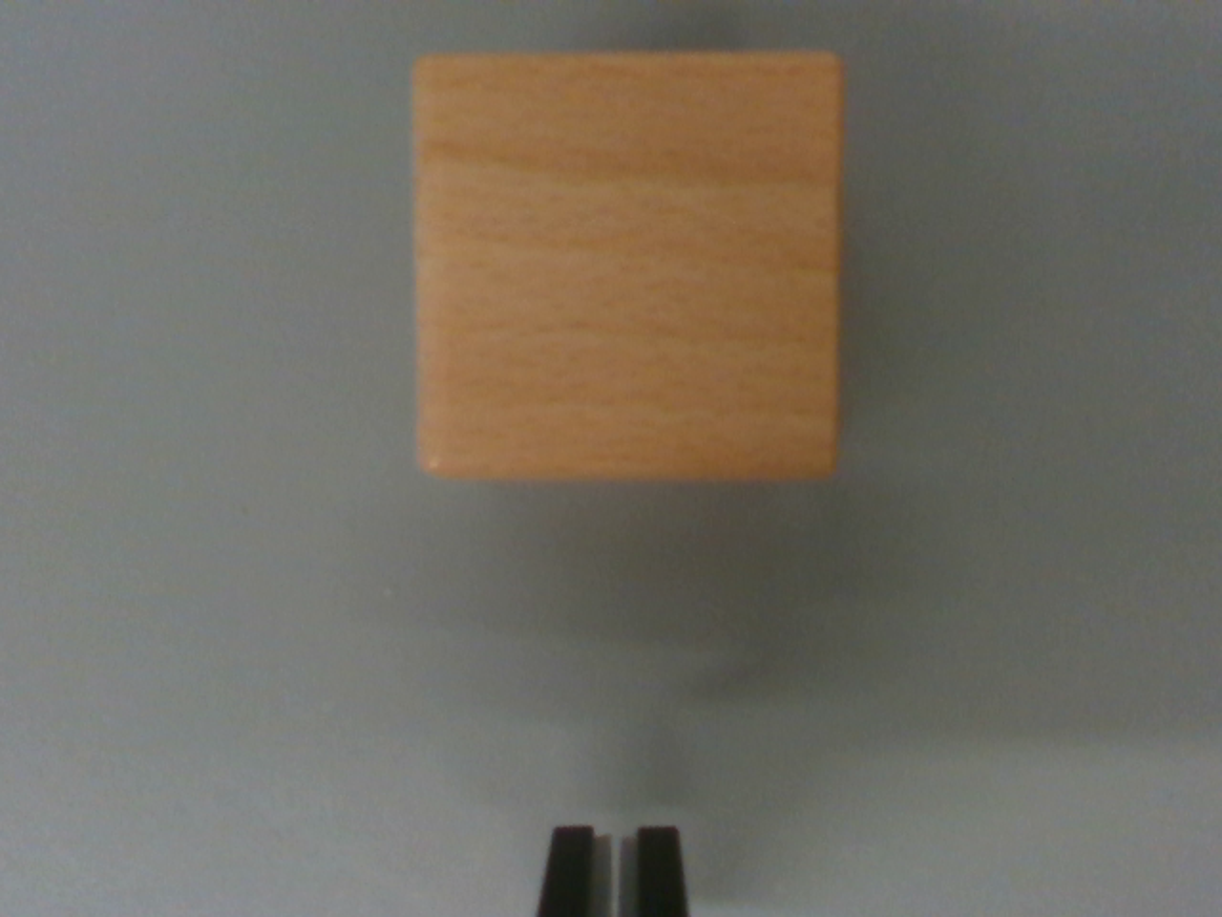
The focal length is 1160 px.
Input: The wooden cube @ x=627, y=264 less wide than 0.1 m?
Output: Yep
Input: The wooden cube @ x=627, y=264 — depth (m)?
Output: 0.121
